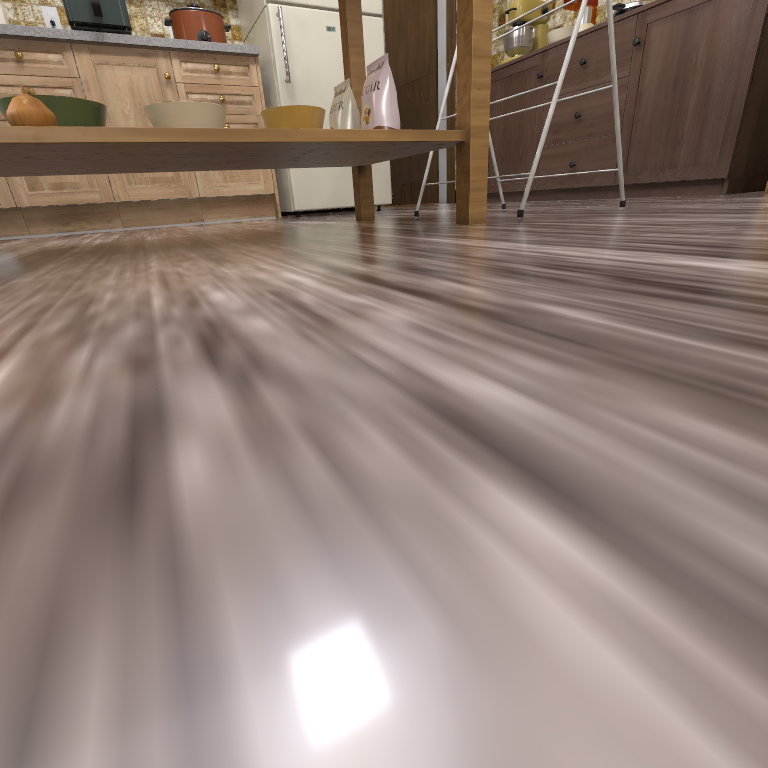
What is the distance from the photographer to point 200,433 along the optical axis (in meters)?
0.16

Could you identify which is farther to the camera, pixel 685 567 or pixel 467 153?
pixel 467 153

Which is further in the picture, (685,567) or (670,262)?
(670,262)

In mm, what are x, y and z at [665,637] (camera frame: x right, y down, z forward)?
(53, 47, 80)

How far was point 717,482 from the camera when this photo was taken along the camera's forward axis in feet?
0.39

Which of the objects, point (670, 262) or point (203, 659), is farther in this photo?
point (670, 262)

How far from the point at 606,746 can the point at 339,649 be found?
46mm

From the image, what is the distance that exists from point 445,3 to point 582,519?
4523 mm

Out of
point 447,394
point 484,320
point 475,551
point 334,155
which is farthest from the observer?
point 334,155

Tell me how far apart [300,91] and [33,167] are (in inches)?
74.74

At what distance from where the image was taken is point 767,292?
0.31m

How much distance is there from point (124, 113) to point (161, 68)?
1.023ft

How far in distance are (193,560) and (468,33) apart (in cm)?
126.5

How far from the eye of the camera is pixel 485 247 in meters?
0.66

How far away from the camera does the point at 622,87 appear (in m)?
2.22

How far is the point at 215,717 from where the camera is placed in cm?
7.2

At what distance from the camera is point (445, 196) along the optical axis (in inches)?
156.40

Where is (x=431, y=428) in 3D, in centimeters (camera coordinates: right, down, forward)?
(1.7, 1.6, 15.7)

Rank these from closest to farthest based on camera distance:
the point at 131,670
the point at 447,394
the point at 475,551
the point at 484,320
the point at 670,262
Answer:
the point at 131,670 < the point at 475,551 < the point at 447,394 < the point at 484,320 < the point at 670,262

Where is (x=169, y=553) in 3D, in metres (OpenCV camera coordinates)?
(-0.054, 0.043, 0.108)

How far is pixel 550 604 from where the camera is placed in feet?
0.29

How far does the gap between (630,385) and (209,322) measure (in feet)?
0.93

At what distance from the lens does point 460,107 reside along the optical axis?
1.08 metres
